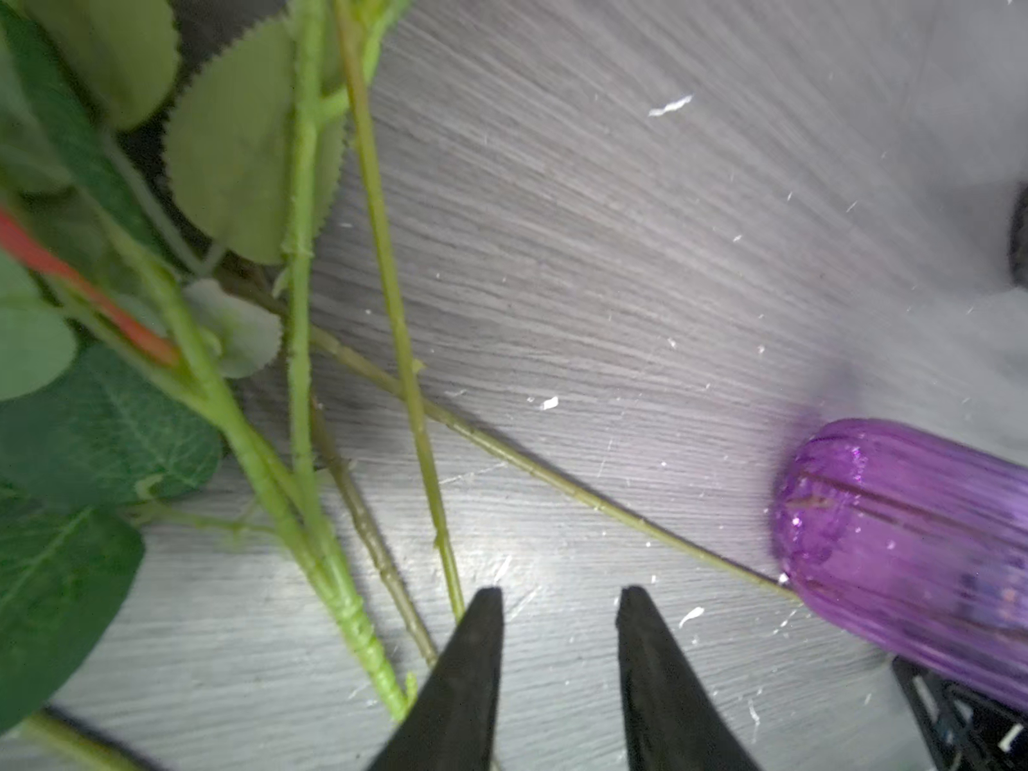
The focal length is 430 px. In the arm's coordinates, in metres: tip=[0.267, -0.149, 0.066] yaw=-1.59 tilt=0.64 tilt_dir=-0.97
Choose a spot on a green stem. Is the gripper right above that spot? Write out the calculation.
Green stem: pixel (346, 27)
Going straight down, the gripper lands at: (462, 515)
Offset right in the image ~ -0.031 m
Offset up in the image ~ 0.121 m
Image right, in the arm's axes = (cos(yaw), sin(yaw)) = (cos(-1.59), sin(-1.59)) = (-0.019, -1.000)
Image up, in the arm's axes = (-sin(yaw), cos(yaw)) = (1.000, -0.019)
Move = offset right * image right + offset up * image up = -0.031 * (-0.019, -1.000) + 0.121 * (1.000, -0.019) = (0.122, 0.029) m
Goal = tip + move = (0.267, -0.149) + (0.122, 0.029) = (0.389, -0.120) m
Distance to move = sqrt(0.122**2 + 0.029**2) = 0.125 m
Lined up (within 0.02 m)? 0.125 >= 0.02, so no
